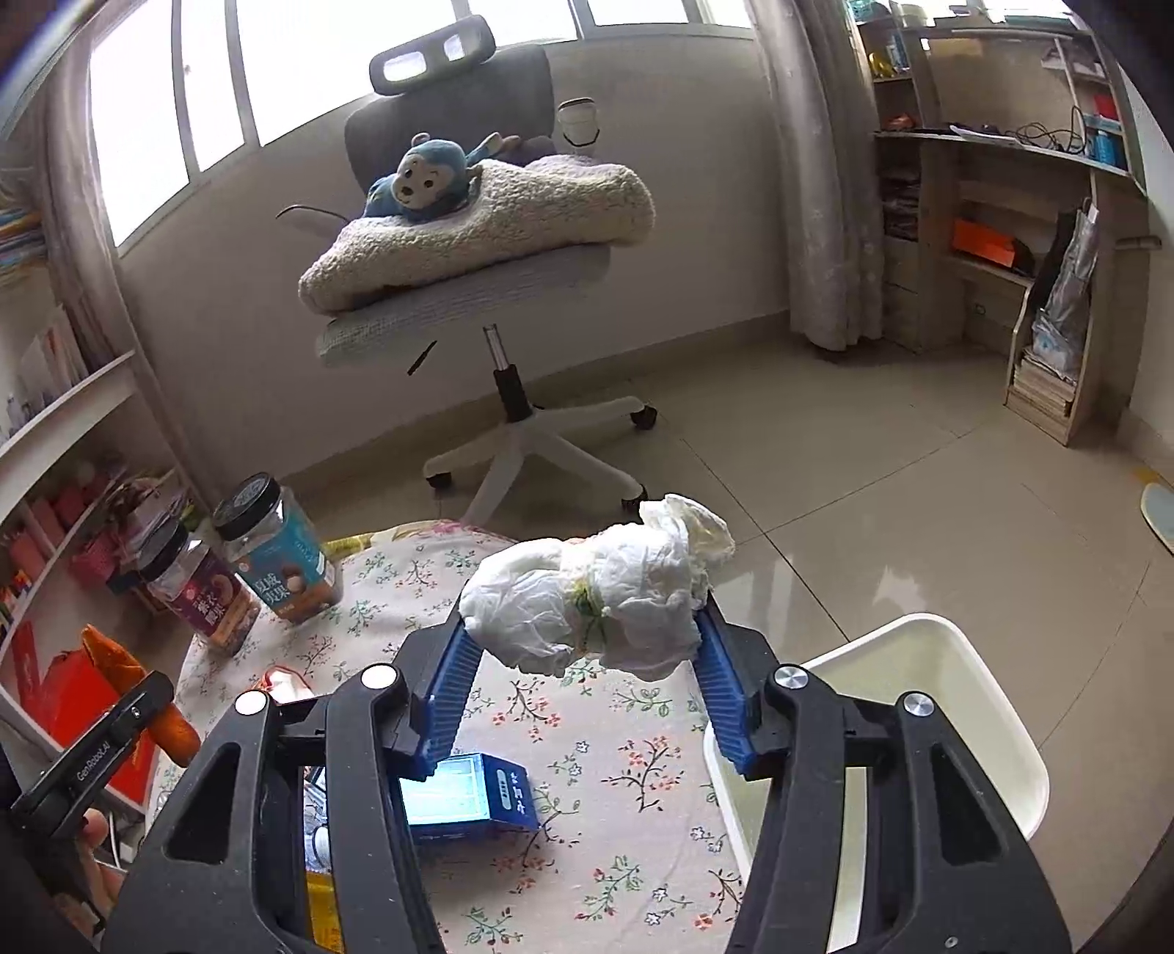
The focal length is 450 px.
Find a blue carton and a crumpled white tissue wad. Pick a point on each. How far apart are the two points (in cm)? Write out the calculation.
Blue carton: pixel (470, 797), depth ≈ 21.7 cm
Crumpled white tissue wad: pixel (595, 602), depth ≈ 10.0 cm
Difference across the image ≈ 17.8 cm
Depth difference = 21.7 - 10.0 = 11.7 cm
Straight-line distance = sqrt(difference across the image^2 + depth difference^2) = sqrt(17.8^2 + 11.7^2) = 21.3 cm
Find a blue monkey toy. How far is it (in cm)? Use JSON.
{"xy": [423, 177], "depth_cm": 50.8}
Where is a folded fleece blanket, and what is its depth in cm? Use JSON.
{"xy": [485, 221], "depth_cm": 50.2}
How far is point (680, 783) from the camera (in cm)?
24.0
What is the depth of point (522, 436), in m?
0.914
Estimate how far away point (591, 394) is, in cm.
132.5
